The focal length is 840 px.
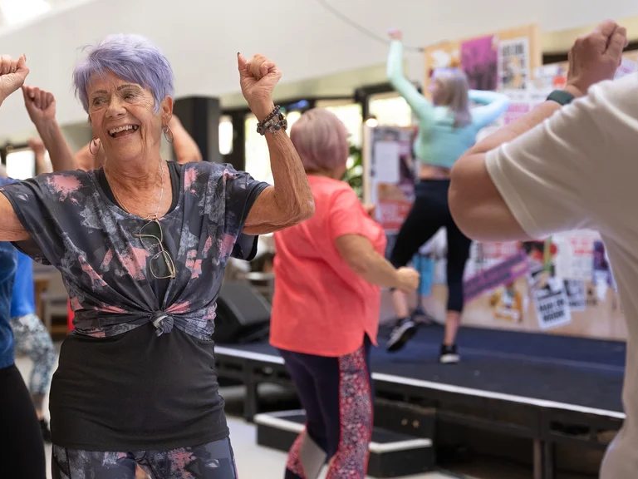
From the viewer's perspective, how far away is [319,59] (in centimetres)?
765

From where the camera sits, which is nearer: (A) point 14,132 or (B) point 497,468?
(B) point 497,468

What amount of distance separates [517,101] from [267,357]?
2.62 metres

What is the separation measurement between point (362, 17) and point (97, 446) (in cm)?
624

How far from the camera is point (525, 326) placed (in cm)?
625

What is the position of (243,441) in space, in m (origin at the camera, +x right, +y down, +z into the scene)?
(-0.43, 1.16, 4.84)

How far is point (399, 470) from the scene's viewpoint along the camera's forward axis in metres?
4.09

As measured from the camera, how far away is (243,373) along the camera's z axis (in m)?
5.24

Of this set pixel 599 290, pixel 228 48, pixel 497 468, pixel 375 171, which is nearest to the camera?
pixel 497 468

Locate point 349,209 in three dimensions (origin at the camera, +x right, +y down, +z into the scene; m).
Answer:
(0.10, -0.10, 2.75)

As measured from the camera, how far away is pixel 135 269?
1.63m

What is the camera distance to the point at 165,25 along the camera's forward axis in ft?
30.0

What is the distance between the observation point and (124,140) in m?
1.70

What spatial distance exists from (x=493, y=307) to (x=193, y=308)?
16.6 ft

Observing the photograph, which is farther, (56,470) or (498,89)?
(498,89)

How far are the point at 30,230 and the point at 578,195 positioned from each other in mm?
1001

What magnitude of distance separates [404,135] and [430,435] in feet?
11.5

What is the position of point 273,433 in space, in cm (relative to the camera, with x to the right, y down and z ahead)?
(-25, 107, 467)

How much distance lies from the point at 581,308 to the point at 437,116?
75.7 inches

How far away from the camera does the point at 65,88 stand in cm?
916

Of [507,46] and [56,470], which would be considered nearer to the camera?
[56,470]

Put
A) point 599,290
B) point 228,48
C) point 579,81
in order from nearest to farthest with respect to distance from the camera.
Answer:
point 579,81 < point 599,290 < point 228,48

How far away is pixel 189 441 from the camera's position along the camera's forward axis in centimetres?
163
